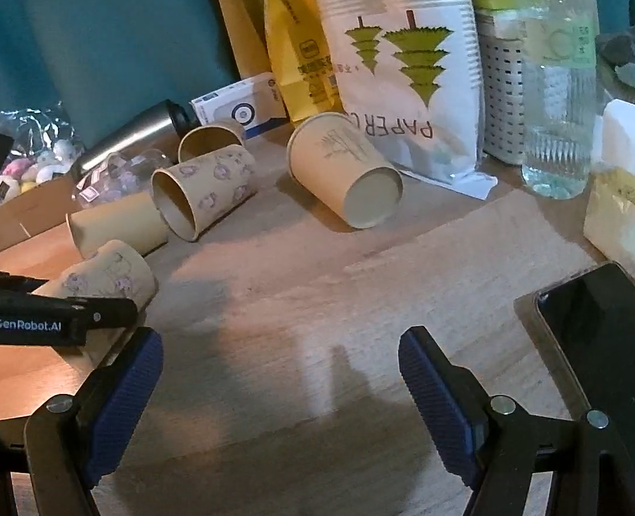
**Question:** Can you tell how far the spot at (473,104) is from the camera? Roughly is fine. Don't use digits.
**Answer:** Twenty-five centimetres

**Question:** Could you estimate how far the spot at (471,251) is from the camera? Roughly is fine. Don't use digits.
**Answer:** Twenty-three centimetres

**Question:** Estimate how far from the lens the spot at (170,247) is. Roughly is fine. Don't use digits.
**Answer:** Thirty-one centimetres

